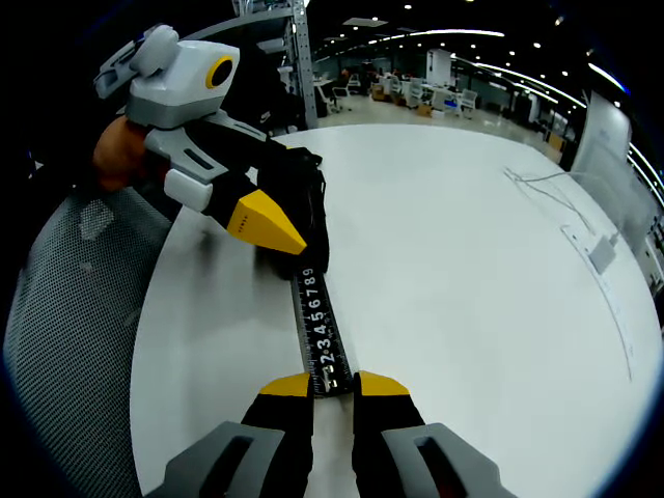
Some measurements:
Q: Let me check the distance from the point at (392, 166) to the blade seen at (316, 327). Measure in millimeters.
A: It's about 259 millimeters.
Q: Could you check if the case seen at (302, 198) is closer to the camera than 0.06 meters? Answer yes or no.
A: no
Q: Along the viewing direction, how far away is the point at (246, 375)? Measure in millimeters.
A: 124 millimeters.
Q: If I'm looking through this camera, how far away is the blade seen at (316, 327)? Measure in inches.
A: Estimated at 4.9 inches.
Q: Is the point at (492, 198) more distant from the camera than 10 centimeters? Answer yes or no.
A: yes
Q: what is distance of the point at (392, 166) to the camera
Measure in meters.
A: 0.288 meters, roughly.
